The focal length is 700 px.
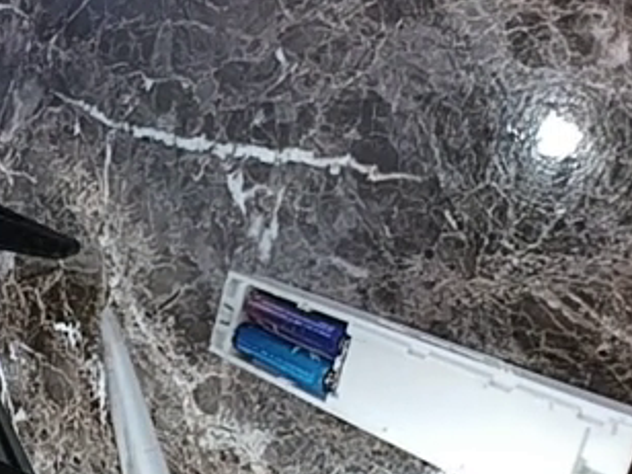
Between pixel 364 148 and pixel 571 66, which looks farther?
pixel 364 148

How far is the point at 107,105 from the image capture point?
0.361m

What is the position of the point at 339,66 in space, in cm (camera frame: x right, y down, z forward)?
(1.0, -6.2, 25.2)

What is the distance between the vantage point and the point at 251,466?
24.9 centimetres

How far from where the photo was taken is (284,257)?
0.256 metres

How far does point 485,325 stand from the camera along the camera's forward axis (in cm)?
19.8

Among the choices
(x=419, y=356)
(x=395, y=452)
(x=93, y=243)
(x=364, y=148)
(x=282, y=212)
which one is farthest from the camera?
(x=93, y=243)

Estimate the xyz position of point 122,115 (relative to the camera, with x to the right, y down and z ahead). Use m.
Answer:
(-0.099, -0.063, 0.349)

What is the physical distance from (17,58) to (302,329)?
0.369 meters

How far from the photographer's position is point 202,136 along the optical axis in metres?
0.301

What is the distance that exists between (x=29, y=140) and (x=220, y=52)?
0.193 m

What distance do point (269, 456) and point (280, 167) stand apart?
107 mm

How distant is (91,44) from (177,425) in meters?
0.234

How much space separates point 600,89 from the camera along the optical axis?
0.183 m

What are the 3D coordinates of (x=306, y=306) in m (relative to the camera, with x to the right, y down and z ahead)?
(-0.003, 0.021, 0.216)

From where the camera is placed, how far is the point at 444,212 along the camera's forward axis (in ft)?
0.698

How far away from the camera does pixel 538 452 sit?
0.155 metres

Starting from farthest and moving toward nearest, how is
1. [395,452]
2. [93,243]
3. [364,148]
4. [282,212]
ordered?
1. [93,243]
2. [282,212]
3. [364,148]
4. [395,452]

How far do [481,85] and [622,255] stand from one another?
6.9 centimetres

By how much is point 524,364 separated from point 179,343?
153mm

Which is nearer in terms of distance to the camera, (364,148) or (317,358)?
(317,358)

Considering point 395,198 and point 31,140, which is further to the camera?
point 31,140

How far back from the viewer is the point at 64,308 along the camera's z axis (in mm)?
359
